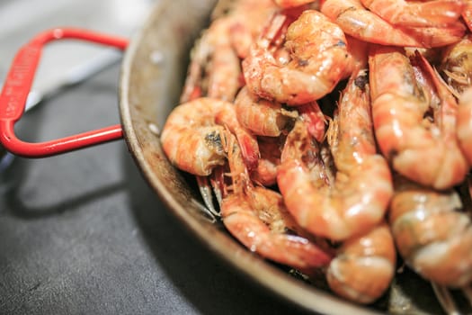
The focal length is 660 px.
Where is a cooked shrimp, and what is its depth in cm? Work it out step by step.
Position in the image: (351, 178)
Edge pixels: (327, 238), (354, 76)
Apparent span = √((354 − 327)² + (238 − 76)²) = 164 px
True span ≈ 7.3 cm
Depth = focal length × true span ÷ apparent span = 660 × 7.3 ÷ 164 = 29.4 cm
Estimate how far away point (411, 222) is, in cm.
27.2
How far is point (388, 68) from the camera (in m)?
0.309
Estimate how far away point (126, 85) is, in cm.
36.3
